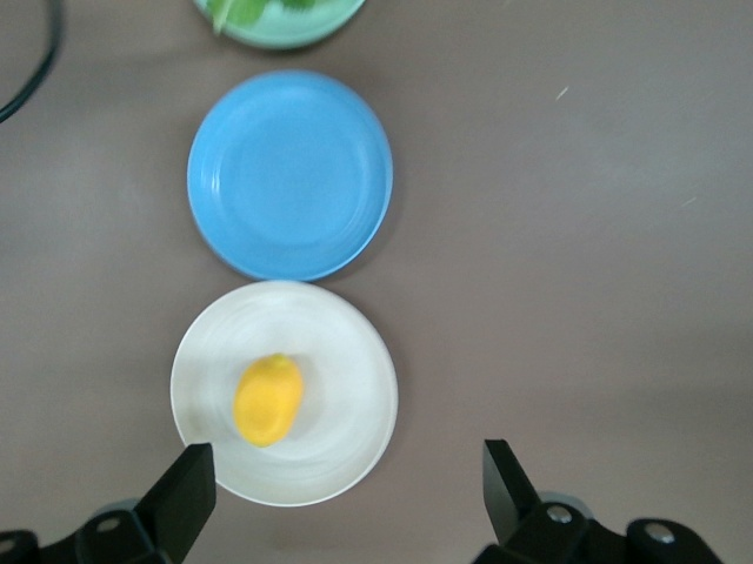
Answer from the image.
Question: For a two-finger grasp, how wide is the lemon? Use centimeters.
Answer: 6.0

Question: Give me a length estimate for the lemon. Use centimeters.
Answer: 8.5

